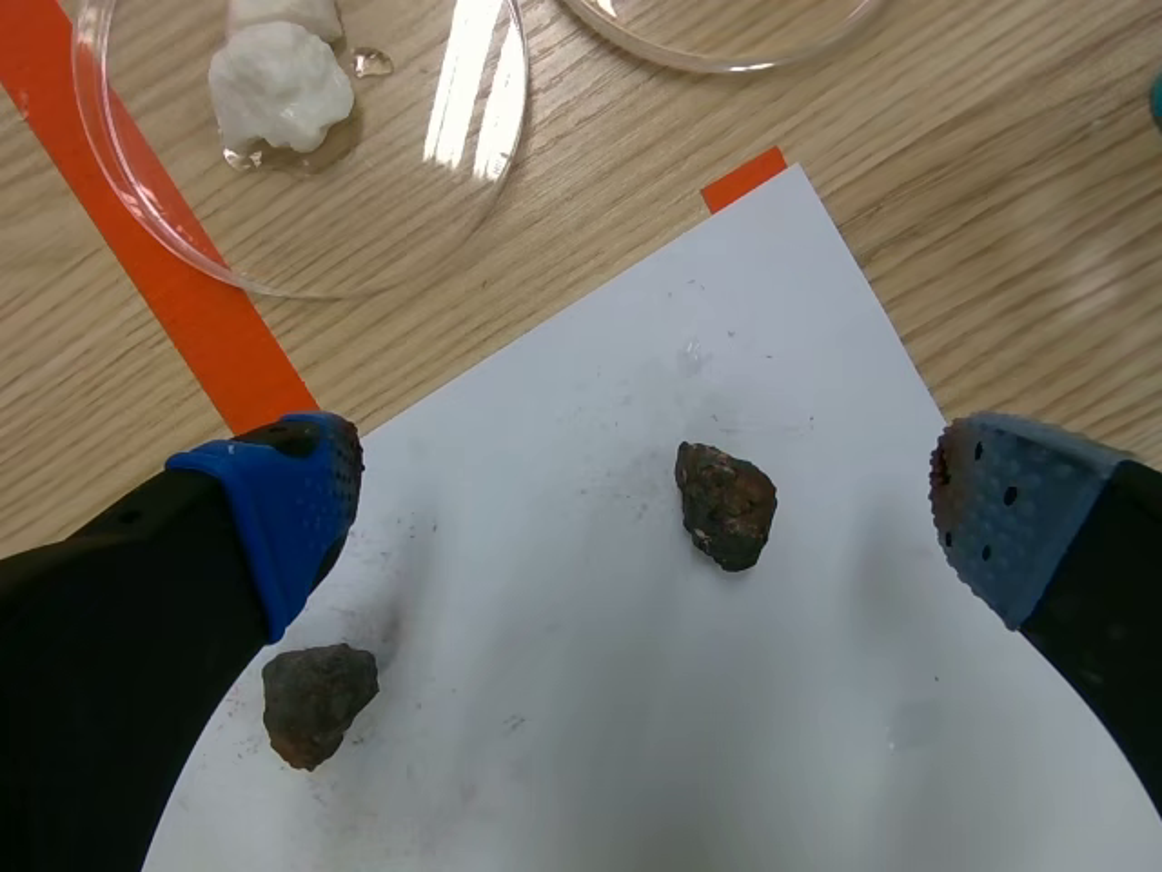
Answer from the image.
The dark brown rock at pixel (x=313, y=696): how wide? approx. 2.1 cm
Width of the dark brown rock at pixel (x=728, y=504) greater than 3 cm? no
